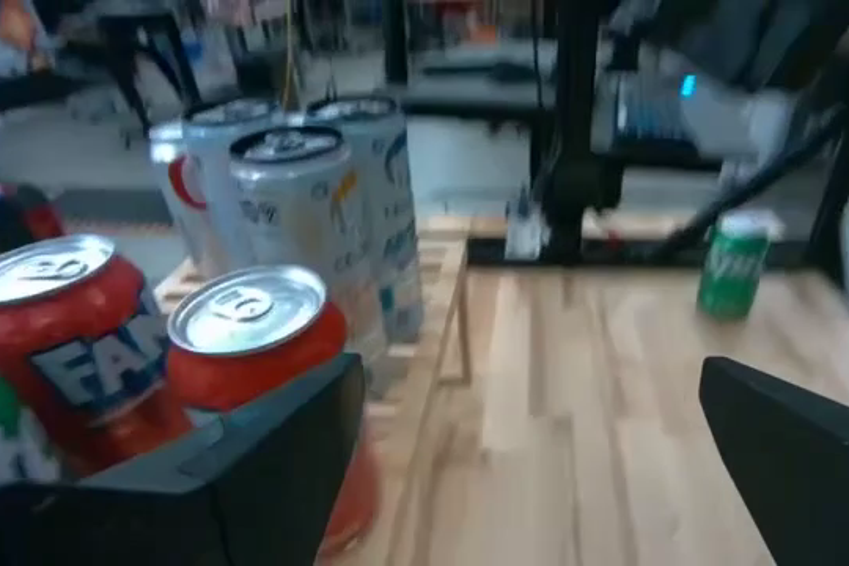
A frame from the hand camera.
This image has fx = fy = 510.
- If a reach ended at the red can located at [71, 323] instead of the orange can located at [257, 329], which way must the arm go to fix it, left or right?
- right
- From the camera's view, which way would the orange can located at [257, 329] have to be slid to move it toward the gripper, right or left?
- right
